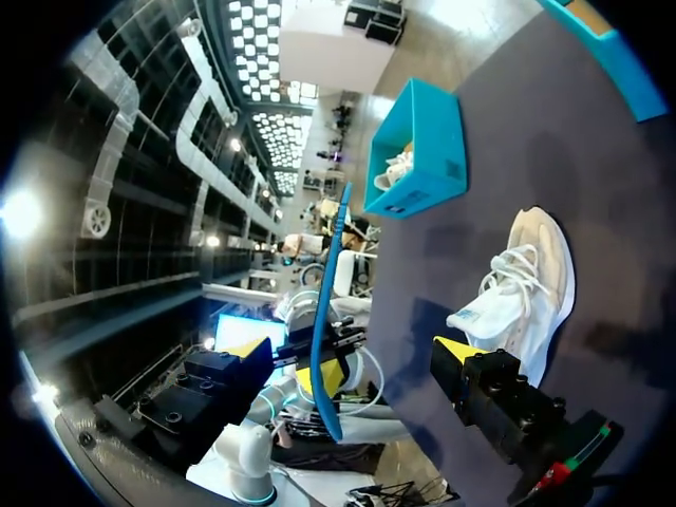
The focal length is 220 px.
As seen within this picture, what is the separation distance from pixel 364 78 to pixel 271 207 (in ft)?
17.989

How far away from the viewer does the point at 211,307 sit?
6218mm

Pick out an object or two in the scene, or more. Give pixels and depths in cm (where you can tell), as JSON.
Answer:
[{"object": "teal cardboard shoebox", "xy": [425, 148], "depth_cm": 40.2}, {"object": "sneaker", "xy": [523, 279], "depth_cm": 19.7}, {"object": "edge-on insole", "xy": [330, 286]}]

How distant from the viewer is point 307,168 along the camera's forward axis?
6947 mm

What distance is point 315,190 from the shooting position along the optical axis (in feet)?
23.196

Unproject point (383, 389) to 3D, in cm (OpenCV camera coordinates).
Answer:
(11.2, 46.9, 70.2)

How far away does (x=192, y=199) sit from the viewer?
507.8 cm

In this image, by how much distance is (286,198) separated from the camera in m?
7.657

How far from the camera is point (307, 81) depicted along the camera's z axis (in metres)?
4.422

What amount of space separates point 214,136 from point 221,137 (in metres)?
0.352

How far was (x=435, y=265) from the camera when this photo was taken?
0.534 meters

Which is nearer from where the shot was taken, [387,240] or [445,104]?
[445,104]

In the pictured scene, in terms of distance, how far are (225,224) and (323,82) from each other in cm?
561.2

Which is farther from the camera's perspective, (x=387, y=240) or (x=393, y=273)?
(x=387, y=240)

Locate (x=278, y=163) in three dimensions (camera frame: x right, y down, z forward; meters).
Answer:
(-2.739, -3.541, 7.294)

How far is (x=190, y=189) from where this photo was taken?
15.981 ft

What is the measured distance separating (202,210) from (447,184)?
714.3 centimetres

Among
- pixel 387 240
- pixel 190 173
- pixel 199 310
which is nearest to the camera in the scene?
pixel 387 240
